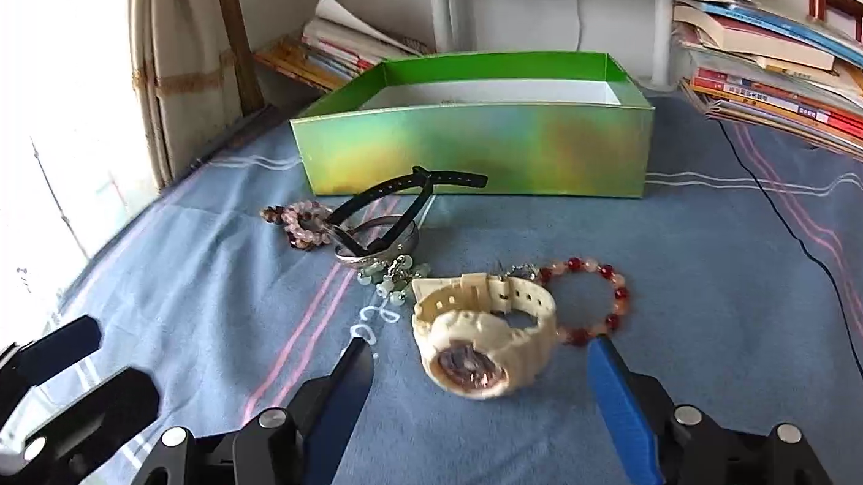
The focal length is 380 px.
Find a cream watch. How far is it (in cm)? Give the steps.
Position in the image: (472, 354)
Endpoints: (414, 337), (556, 335)
Span in pixels = sqrt((556 - 414)^2 + (337 - 335)^2) = 142 px
Actual span: about 5.9 cm
Distance from the camera = focal length * actual span / span in pixels = 380 * 5.9 / 142 = 15.8 cm
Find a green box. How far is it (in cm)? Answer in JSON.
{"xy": [540, 122], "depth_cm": 24.2}
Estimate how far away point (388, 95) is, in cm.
42.6
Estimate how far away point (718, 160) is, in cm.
31.2
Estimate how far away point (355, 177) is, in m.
0.293
